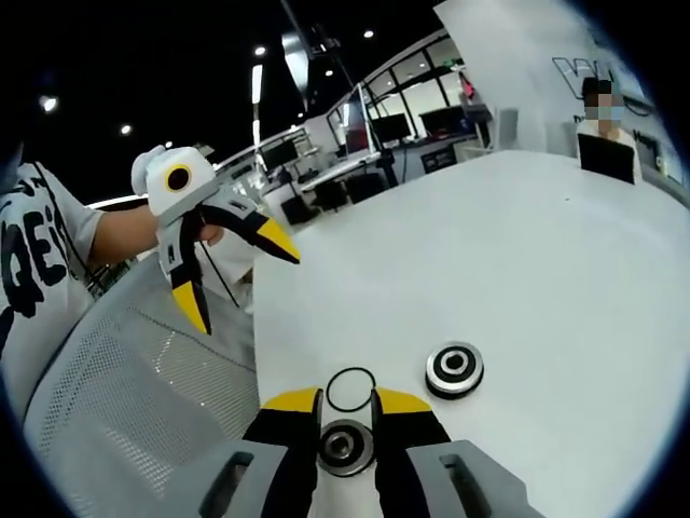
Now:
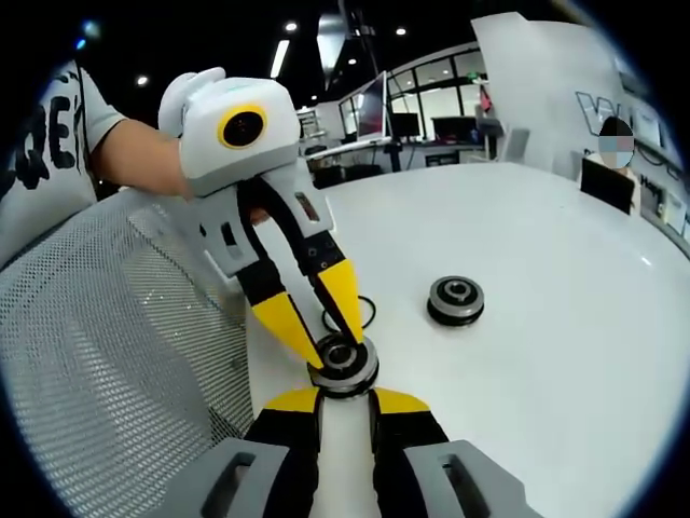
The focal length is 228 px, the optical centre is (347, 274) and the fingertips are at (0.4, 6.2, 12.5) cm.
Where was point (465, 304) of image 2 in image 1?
[463, 379]
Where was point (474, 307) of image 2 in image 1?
[473, 377]
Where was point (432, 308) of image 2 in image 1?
[431, 386]
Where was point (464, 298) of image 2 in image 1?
[462, 372]
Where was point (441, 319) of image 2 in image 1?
[441, 395]
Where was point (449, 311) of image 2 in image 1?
[448, 388]
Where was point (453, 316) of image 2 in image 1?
[452, 393]
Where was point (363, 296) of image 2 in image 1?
[364, 367]
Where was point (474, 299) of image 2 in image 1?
[473, 370]
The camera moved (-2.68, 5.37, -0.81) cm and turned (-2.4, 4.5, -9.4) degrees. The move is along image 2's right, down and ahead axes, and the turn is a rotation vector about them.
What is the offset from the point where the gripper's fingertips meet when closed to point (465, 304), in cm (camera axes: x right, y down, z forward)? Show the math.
In image 1: (463, 379)
Lens distortion: too large to triangulate
Depth ≈ 14.0 cm
Right of the camera ≈ 8.1 cm
Down from the camera ≈ 2.1 cm
Offset = (right, down, depth) - fingertips = (8.1, 2.1, 14.0) - (0.4, 6.2, 12.5) = (7.7, -4.1, 1.5) cm
Between the fingers? no
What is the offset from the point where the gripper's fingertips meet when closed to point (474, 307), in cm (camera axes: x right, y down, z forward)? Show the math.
In image 1: (473, 377)
Lens distortion: too large to triangulate
Depth ≈ 13.7 cm
Right of the camera ≈ 8.7 cm
Down from the camera ≈ 2.2 cm
Offset = (right, down, depth) - fingertips = (8.7, 2.2, 13.7) - (0.4, 6.2, 12.5) = (8.3, -4.0, 1.2) cm
Between the fingers? no
